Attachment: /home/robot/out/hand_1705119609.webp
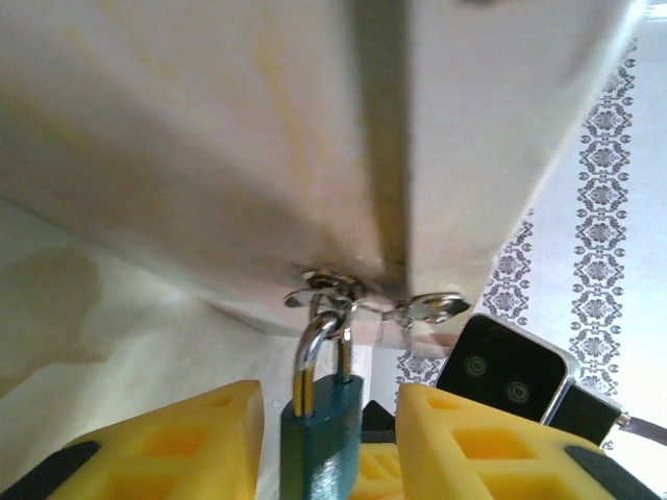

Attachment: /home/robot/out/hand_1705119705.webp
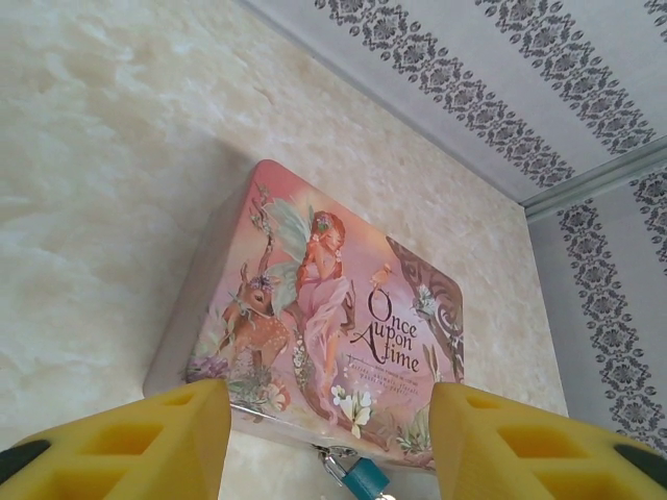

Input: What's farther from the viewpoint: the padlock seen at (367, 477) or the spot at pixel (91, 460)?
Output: the padlock seen at (367, 477)
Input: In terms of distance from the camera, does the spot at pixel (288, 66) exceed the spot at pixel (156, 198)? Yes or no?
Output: yes
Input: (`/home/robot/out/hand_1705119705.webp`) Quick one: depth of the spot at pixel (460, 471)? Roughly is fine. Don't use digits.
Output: seventy-five millimetres
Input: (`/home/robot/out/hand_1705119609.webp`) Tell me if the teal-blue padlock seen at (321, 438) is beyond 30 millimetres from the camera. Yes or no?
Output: yes
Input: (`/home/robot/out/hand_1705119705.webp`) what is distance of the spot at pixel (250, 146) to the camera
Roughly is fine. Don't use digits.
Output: four hundred twenty millimetres
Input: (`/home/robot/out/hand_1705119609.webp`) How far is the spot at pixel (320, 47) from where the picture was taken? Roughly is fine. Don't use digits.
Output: thirty-seven millimetres
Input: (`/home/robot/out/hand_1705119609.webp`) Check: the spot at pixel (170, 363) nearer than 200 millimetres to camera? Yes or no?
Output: yes
